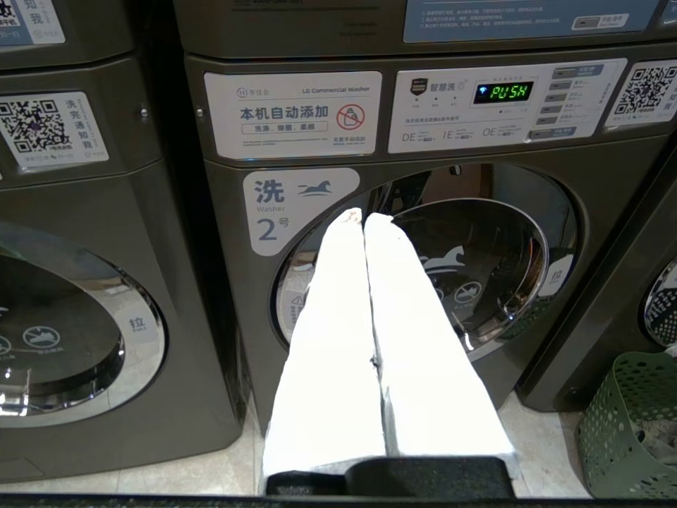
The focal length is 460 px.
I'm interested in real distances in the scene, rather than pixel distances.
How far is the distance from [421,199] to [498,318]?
1.305ft

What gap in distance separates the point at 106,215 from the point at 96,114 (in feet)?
0.477

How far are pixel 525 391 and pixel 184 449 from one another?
90.3 centimetres

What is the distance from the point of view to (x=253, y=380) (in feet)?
3.217

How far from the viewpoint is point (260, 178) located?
591mm

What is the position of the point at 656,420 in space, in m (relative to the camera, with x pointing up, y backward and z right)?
(-0.426, -1.201, 0.812)

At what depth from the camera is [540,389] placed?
1.217 m

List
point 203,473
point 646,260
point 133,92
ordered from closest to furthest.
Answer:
point 133,92 → point 646,260 → point 203,473

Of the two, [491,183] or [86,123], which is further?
[491,183]

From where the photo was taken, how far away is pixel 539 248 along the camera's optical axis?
2.638 feet

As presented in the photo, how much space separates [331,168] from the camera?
0.593 m

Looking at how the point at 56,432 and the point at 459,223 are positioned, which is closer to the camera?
the point at 459,223

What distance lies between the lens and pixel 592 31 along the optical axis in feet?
1.706

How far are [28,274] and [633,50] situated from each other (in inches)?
33.03

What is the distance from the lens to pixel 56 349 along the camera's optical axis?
0.769 meters

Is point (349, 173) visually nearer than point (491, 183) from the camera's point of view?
Yes

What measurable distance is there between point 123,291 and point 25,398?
13.83 inches

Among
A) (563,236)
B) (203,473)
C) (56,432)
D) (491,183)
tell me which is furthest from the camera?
(203,473)

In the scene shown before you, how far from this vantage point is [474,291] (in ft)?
2.825

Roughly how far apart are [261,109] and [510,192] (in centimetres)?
38.4

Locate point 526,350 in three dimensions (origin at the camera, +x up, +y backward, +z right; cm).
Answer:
(-21.6, -105.1, 42.0)

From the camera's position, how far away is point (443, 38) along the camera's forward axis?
493 mm

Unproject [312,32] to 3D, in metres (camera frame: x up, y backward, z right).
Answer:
(0.225, -0.470, -0.027)
